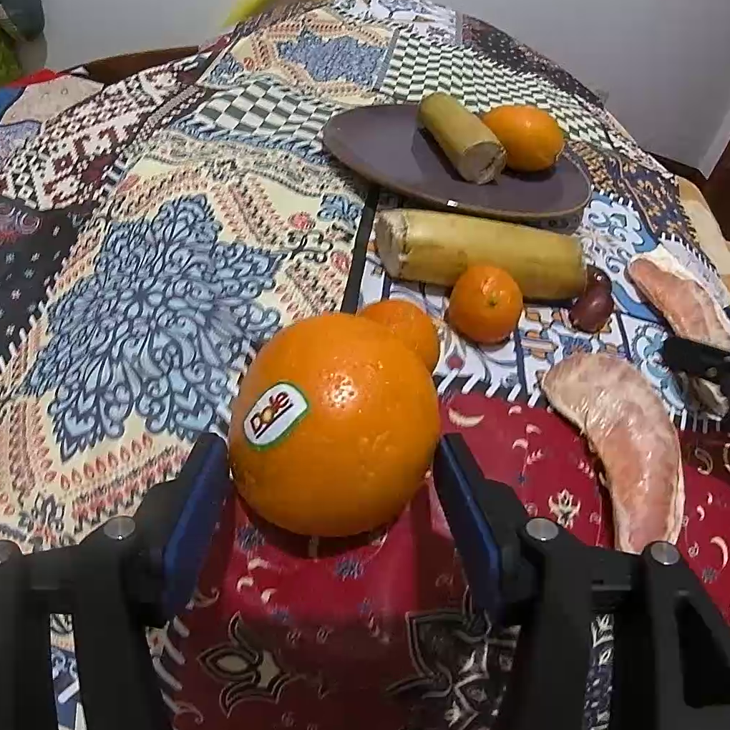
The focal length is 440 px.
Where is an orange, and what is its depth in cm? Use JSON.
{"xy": [335, 425], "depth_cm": 10.2}
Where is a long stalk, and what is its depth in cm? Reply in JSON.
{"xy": [485, 257], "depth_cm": 19.7}
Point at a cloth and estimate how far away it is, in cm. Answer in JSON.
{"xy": [134, 314], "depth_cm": 16.4}
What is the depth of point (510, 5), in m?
1.115
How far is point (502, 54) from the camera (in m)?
0.509
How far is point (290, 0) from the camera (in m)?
1.111
